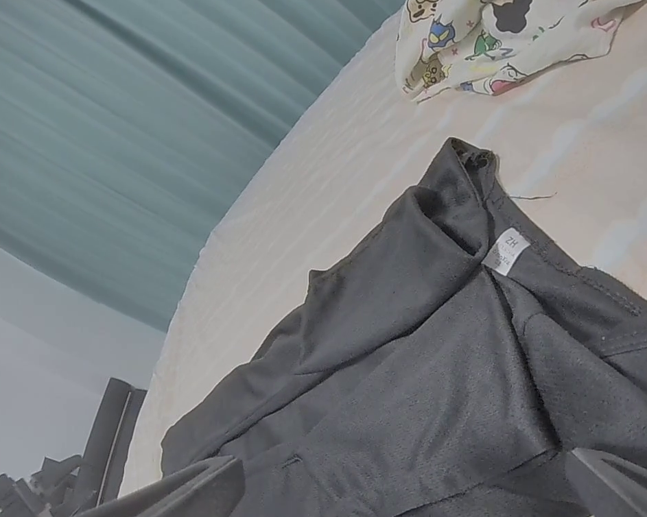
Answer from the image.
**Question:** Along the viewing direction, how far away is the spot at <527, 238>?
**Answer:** 16.7 cm

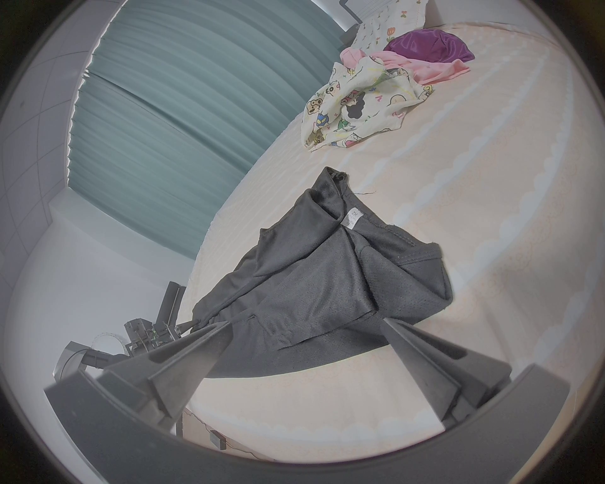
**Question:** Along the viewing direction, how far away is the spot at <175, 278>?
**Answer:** 195.8 cm

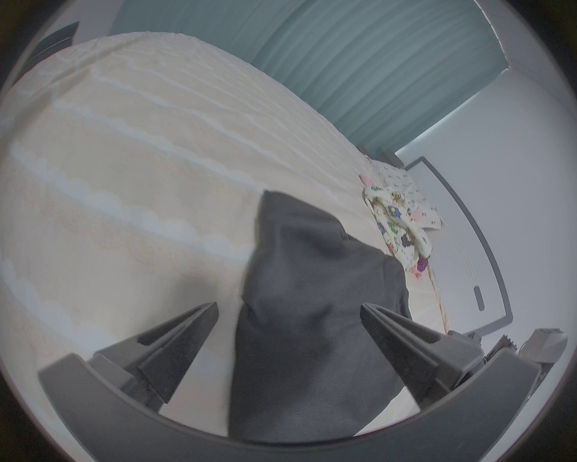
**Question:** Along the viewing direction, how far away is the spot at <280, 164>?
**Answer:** 21.1 cm

